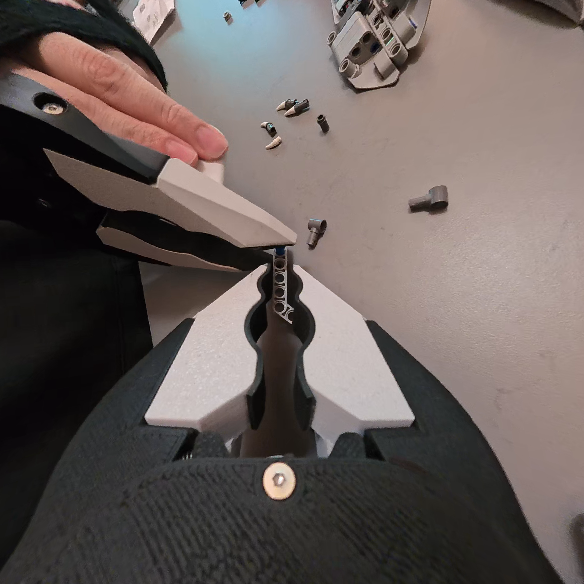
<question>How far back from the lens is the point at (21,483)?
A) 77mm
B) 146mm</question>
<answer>B) 146mm</answer>
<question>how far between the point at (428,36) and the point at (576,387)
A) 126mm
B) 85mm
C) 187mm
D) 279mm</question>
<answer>C) 187mm</answer>
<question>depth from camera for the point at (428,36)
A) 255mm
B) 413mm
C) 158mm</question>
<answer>C) 158mm</answer>
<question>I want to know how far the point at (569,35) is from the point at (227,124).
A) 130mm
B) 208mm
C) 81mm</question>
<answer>B) 208mm</answer>
